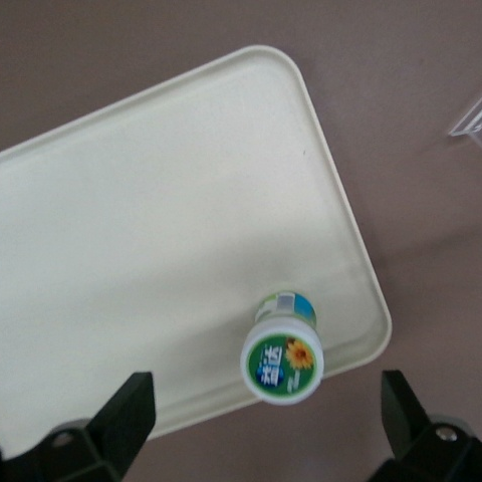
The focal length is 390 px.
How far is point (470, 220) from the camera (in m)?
0.320
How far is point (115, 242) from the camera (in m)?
0.323
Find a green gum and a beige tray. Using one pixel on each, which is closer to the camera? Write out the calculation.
Green gum: at (281, 359), depth ≈ 25.5 cm
Beige tray: at (151, 221), depth ≈ 32.0 cm
Depths: 25.5 < 32.0
Answer: green gum
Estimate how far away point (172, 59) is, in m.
0.301
